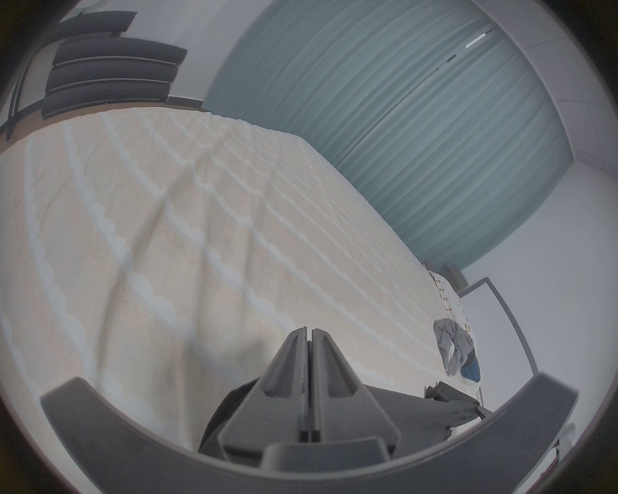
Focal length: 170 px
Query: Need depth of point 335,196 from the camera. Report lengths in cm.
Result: 62.7 centimetres.
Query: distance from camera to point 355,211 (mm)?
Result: I'd say 697 millimetres.
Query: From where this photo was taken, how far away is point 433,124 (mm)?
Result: Somewhere near 950 millimetres.
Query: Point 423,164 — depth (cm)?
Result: Close to 114.3 centimetres.
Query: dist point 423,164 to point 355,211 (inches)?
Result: It comes to 40.7 inches.
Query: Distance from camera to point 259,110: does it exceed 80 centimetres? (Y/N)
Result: Y.
